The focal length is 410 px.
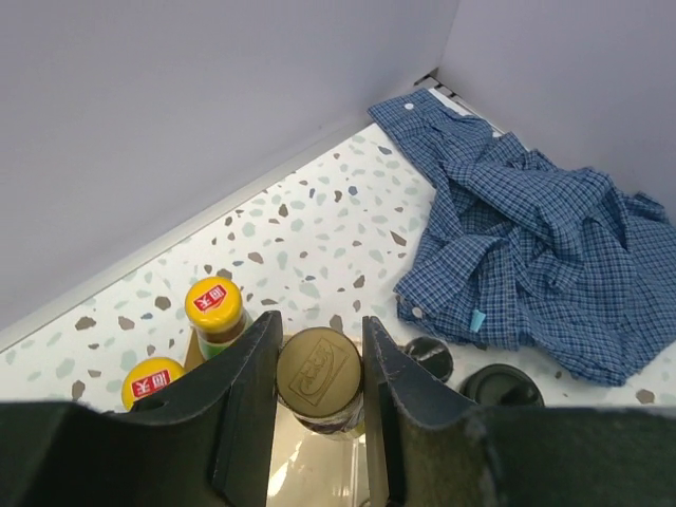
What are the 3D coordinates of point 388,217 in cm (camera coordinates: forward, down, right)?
(52.7, -5.1, 5.5)

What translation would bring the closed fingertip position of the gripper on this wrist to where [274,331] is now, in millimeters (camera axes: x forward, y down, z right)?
(-20, -1, -14)

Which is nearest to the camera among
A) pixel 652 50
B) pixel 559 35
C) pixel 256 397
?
pixel 256 397

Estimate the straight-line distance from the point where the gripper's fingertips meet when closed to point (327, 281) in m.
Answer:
0.325

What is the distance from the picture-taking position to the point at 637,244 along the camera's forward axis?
0.532m

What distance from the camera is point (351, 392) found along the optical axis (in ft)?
0.405

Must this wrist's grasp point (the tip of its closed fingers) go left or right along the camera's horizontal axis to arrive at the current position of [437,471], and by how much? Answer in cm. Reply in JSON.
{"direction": "right", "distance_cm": 2.0}

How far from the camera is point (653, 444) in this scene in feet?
0.103

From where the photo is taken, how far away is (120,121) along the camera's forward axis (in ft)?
1.212

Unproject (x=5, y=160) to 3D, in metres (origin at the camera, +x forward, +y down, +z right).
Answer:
(0.322, -0.077, -0.268)

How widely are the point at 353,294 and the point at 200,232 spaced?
0.197 meters

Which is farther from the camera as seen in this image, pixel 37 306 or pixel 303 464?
pixel 37 306

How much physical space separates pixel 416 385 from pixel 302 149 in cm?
53.7

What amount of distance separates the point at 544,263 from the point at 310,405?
41.8 centimetres

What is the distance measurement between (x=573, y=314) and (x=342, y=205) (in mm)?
295

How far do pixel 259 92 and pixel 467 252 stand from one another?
29.1 cm

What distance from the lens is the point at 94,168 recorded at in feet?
1.256

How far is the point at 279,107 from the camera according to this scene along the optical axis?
19.86 inches

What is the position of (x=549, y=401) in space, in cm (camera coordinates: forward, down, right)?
(42.4, 15.1, 21.3)

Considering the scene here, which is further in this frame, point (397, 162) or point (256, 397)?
point (397, 162)

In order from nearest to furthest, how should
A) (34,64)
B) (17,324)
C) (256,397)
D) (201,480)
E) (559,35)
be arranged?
(201,480), (256,397), (34,64), (17,324), (559,35)

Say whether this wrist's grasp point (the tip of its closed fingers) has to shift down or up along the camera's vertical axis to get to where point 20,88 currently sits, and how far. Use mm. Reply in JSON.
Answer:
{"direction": "up", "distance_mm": 147}

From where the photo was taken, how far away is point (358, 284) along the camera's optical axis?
1.556ft

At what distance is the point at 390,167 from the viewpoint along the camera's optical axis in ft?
1.874

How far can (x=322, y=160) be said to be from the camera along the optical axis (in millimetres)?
568

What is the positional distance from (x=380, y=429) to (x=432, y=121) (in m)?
0.586
